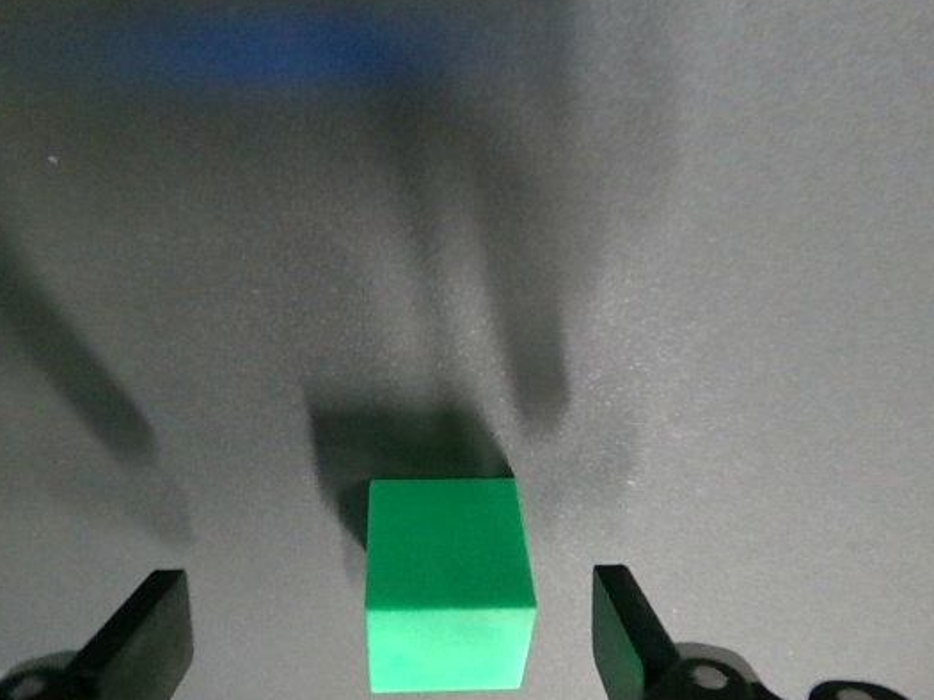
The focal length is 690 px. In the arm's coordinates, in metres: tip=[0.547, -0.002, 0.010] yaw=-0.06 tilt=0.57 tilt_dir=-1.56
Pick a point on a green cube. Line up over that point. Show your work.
Green cube: at (450, 592)
Spot straight below the gripper: (393, 612)
Gap right in the image ≈ 0.013 m
Gap up in the image ≈ 0.025 m
Image right, in the arm's axes = (cos(yaw), sin(yaw)) = (cos(-0.06), sin(-0.06)) = (0.998, -0.060)
Image up, in the arm's axes = (-sin(yaw), cos(yaw)) = (0.060, 0.998)
Move = gap right × image right + gap up × image up = 0.013 × (0.998, -0.060) + 0.025 × (0.060, 0.998) = (0.014, 0.024) m
Goal = tip + move = (0.547, -0.002) + (0.014, 0.024) = (0.561, 0.022) m
Distance to move = √(0.014² + 0.024²) = 0.028 m
Lined up already (within 0.02 m)? 0.028 ≥ 0.02, so no
